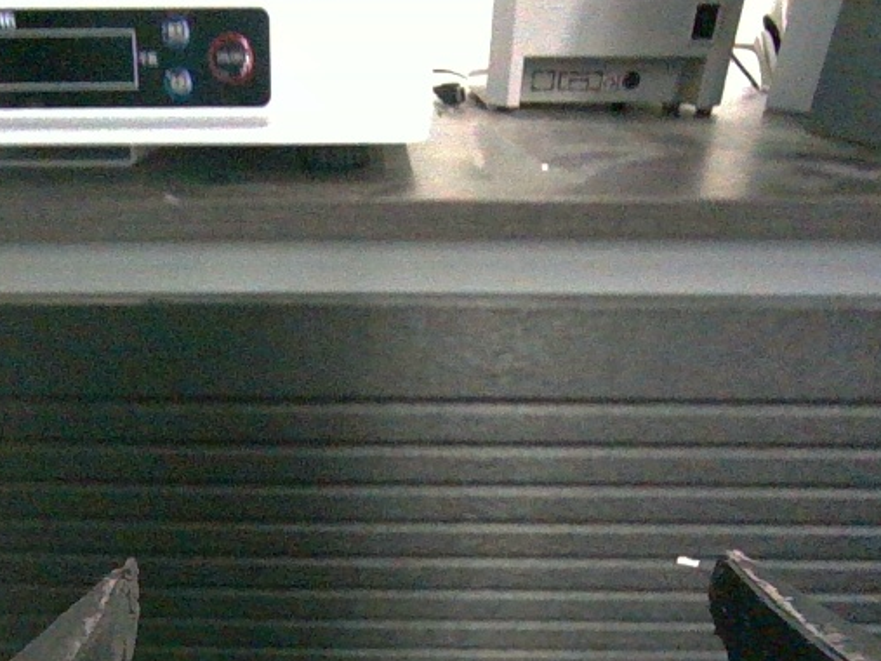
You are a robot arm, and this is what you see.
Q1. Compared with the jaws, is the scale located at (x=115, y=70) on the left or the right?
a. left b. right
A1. a.

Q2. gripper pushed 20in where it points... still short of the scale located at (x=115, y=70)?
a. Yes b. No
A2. b.

